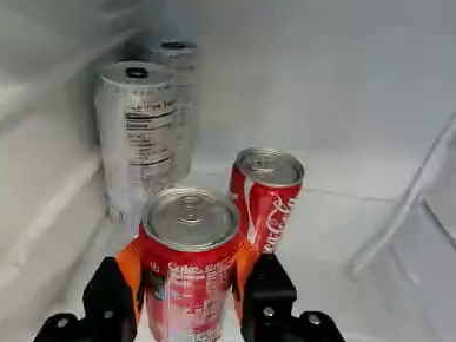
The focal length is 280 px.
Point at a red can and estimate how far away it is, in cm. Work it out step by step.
Location: (268, 175)
Endpoints: (230, 184), (290, 210)
Apparent size = sqrt((290 - 230)^2 + (210 - 184)^2) = 65 px
Real size ≈ 5.0 cm
Depth = focal length * real size / apparent size = 280 * 5.0 / 65 = 21.5 cm
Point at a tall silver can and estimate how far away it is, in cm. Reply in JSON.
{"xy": [134, 98], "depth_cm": 20.3}
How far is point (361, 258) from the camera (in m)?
0.45
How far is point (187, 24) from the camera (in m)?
0.31
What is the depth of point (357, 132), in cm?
34.1
